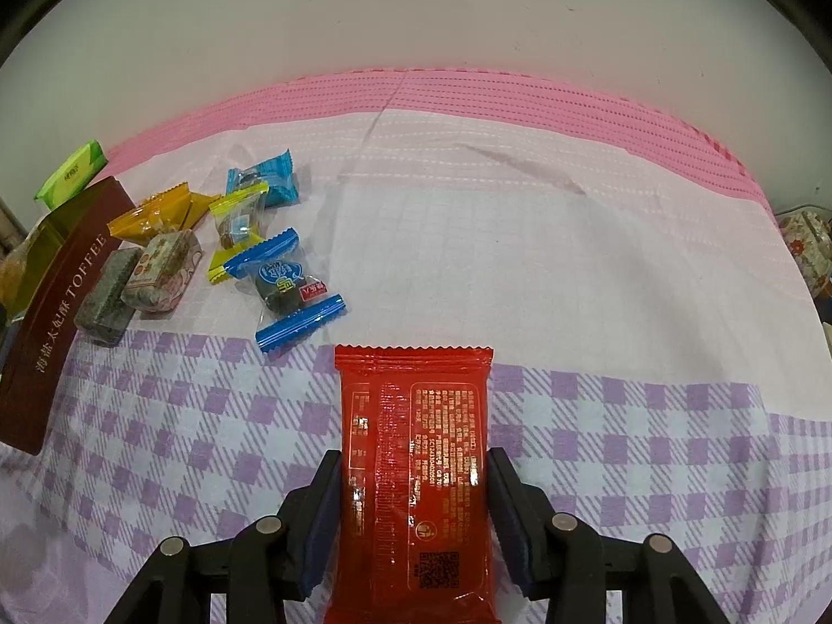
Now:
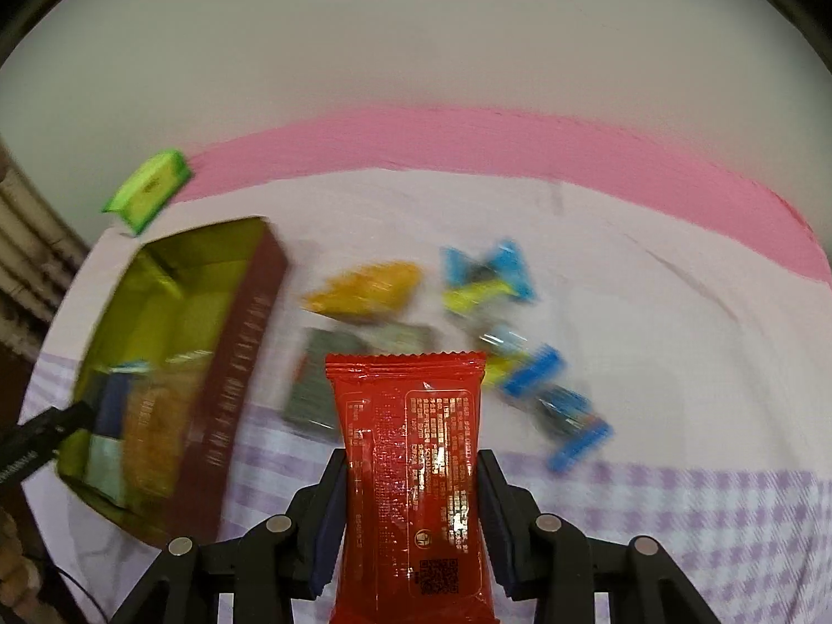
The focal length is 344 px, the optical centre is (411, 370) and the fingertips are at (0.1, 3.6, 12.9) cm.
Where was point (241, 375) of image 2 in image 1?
[69, 299]
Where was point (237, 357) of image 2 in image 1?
[72, 285]
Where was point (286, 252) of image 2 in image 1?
[126, 202]
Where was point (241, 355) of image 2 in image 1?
[74, 283]
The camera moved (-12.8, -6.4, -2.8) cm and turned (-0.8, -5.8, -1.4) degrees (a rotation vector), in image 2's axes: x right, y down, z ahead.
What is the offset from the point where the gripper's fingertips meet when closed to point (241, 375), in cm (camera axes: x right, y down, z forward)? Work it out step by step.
In image 1: (69, 299)
Lens distortion: too large to triangulate
Depth ≈ 21.5 cm
Right of the camera ≈ -11.7 cm
Down from the camera ≈ 0.3 cm
Offset = (right, down, depth) - fingertips = (-11.7, 0.3, 21.5) - (0.1, 3.6, 12.9) = (-11.8, -3.3, 8.6) cm
Between the fingers? no
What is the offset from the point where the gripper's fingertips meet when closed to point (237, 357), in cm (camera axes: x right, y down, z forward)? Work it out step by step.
In image 1: (72, 285)
Lens distortion: too large to triangulate
Depth ≈ 21.0 cm
Right of the camera ≈ -11.7 cm
Down from the camera ≈ -0.9 cm
Offset = (right, down, depth) - fingertips = (-11.7, -0.9, 21.0) - (0.1, 3.6, 12.9) = (-11.8, -4.5, 8.1) cm
Between the fingers? no
